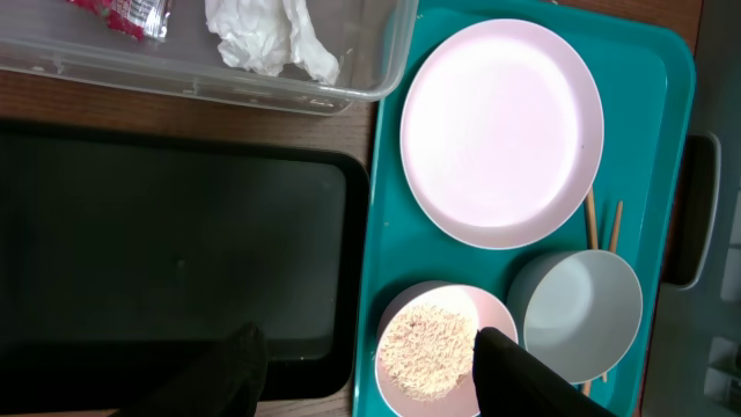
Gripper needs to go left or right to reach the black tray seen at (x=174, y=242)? Left.
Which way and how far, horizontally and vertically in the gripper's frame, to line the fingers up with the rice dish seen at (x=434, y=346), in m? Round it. Right: 0.05 m / down: 0.17 m.
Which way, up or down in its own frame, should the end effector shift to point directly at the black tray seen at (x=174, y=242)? Down.
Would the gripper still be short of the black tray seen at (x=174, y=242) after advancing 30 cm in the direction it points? No.
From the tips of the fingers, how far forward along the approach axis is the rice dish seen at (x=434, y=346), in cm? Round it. Roughly 17 cm.
